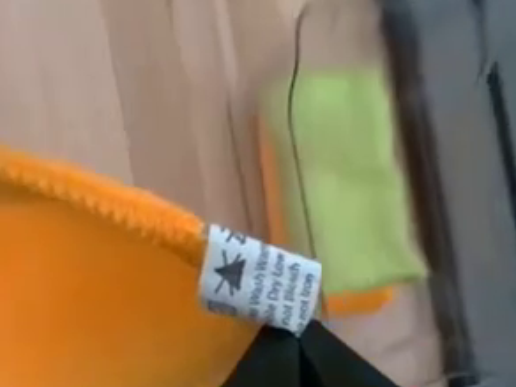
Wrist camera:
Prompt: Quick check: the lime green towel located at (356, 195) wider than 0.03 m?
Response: yes

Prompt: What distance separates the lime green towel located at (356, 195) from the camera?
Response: 38.5 cm

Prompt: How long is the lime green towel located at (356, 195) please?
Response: 14.9 cm

